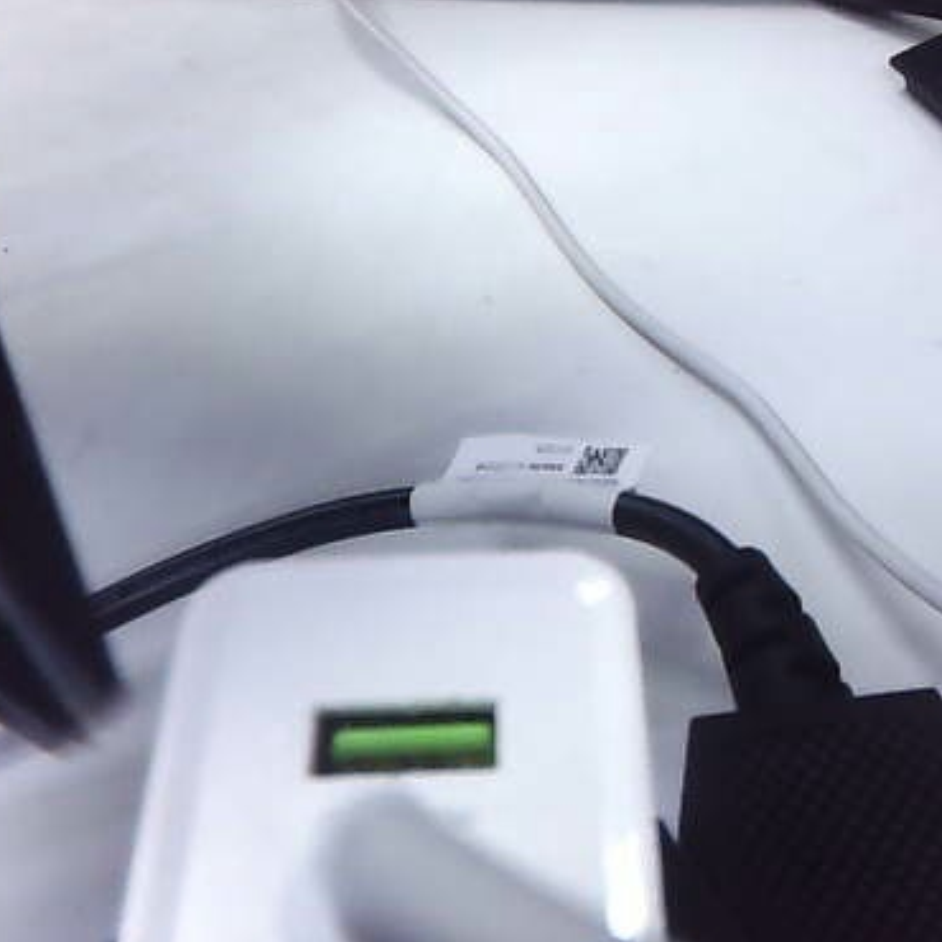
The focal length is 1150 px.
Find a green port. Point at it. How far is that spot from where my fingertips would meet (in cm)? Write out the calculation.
Where the fingertips would meet: pixel (443, 844), depth ≈ 9.6 cm
Green port: pixel (403, 742), depth ≈ 7.8 cm
Forward = object depth − fingertip depth = 7.8 − 9.6 = -1.8 cm
Right of the fingertips ≈ -0.1 cm
Down from the fingertips ≈ -1.4 cm
Total distance = √(forward² + right² + down²) = √((-1.8)² + (-0.1)² + (-1.4)²) = 2.3 cm
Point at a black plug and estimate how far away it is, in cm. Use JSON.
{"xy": [831, 818], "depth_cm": 12.4}
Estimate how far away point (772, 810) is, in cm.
12.5
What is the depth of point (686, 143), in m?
0.28
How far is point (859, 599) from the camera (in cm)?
19.9
